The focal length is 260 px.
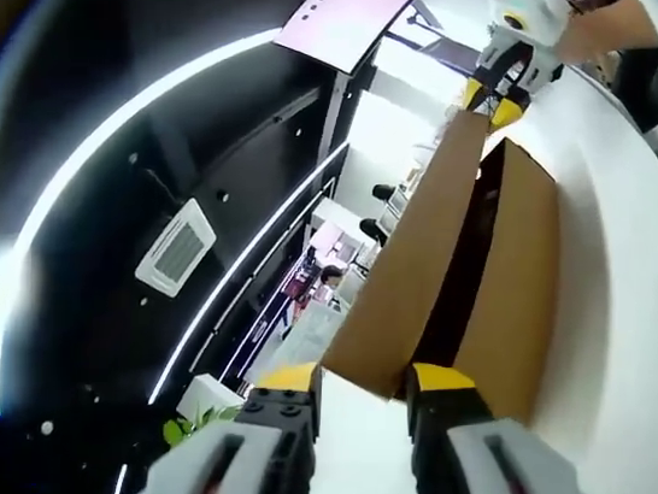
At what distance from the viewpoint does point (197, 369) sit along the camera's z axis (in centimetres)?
437.7

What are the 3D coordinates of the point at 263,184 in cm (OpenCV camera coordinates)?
(-104.6, -97.1, 383.2)

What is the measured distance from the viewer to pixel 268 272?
235.52 inches

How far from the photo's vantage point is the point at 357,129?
17.391 feet

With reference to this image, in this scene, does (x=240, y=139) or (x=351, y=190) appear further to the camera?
(x=351, y=190)

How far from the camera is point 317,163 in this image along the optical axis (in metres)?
5.225

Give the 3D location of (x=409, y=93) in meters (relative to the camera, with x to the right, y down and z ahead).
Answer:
(1.489, -3.067, 4.181)

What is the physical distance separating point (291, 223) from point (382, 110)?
3.203 m

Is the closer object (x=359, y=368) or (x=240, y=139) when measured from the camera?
(x=359, y=368)

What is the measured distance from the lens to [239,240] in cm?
395.5

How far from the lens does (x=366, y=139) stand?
535.0 cm

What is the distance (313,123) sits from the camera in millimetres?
4193

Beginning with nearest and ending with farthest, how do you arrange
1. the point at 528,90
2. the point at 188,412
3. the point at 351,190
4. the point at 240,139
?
1. the point at 528,90
2. the point at 240,139
3. the point at 188,412
4. the point at 351,190

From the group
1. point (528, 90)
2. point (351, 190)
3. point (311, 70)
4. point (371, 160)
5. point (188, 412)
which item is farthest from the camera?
point (351, 190)

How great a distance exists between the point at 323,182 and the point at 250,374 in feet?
16.077

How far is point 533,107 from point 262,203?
4.062m

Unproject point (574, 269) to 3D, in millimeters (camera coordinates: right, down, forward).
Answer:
(210, 18, 142)

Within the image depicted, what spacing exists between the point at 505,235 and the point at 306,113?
4268 mm

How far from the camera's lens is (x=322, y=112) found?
4.225m

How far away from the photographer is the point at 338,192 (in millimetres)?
6966

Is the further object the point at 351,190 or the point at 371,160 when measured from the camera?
the point at 351,190

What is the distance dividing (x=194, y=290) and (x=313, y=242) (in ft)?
6.406

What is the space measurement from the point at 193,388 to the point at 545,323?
5589 mm
